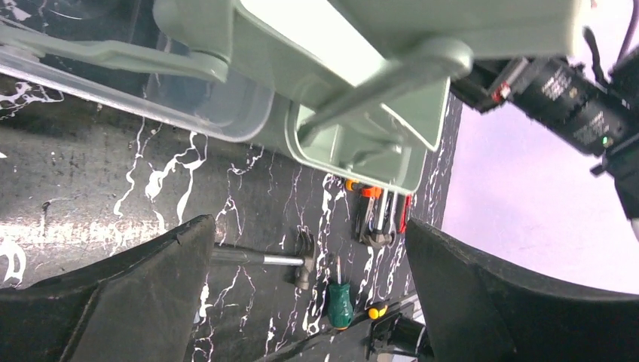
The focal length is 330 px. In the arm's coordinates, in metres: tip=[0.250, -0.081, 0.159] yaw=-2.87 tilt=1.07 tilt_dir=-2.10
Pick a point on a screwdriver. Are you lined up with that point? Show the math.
Screwdriver: pixel (340, 307)
Where the gripper would land if lowered straight down: (151, 181)
Error right in the picture ≈ 0.220 m
Error up in the picture ≈ -0.206 m
Picture right, in the arm's axes = (cos(yaw), sin(yaw)) = (cos(-2.87), sin(-2.87)) = (-0.963, -0.268)
Picture up, in the arm's axes = (-sin(yaw), cos(yaw)) = (0.268, -0.963)
Move = error right × picture right + error up × picture up = 0.220 × (-0.963, -0.268) + (-0.206) × (0.268, -0.963) = (-0.267, 0.139) m
Target = tip + move = (0.250, -0.081) + (-0.267, 0.139) = (-0.017, 0.058) m
Distance to move = √((-0.267)² + 0.139²) = 0.301 m
Lined up (within 0.02 m)? 0.301 ≥ 0.02, so no
